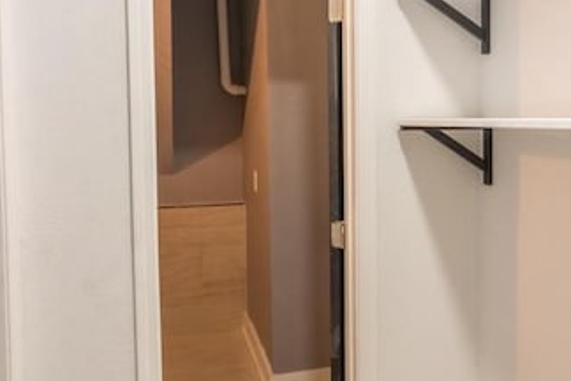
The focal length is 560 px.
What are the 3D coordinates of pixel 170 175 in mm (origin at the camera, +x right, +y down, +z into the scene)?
(-920, -125, 4460)

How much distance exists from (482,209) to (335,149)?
52 centimetres

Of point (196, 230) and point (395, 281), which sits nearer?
point (395, 281)

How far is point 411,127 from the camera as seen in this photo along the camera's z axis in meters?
1.74

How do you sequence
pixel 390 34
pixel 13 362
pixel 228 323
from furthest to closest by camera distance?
pixel 228 323 > pixel 390 34 > pixel 13 362

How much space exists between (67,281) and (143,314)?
0.76 ft

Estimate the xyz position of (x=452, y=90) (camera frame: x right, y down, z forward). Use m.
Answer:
(0.54, -0.32, 1.82)

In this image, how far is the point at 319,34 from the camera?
2579mm

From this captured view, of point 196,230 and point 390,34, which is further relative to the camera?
point 196,230

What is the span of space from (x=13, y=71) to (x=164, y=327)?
268 centimetres

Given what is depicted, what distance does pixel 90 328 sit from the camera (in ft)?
5.27

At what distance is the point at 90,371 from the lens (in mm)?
1616

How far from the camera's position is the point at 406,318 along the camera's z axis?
1856mm

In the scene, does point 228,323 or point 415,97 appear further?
point 228,323

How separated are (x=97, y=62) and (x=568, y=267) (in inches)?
54.4

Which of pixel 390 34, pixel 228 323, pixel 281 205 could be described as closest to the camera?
pixel 390 34

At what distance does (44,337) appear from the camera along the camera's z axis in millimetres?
1580

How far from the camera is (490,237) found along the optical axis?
184cm

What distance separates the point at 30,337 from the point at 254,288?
2.00 m

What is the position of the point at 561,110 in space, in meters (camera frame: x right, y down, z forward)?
(0.72, -0.21, 1.48)

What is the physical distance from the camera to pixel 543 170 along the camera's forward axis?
1.57 meters

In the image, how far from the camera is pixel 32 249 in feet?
5.08

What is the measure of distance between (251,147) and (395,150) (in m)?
1.98
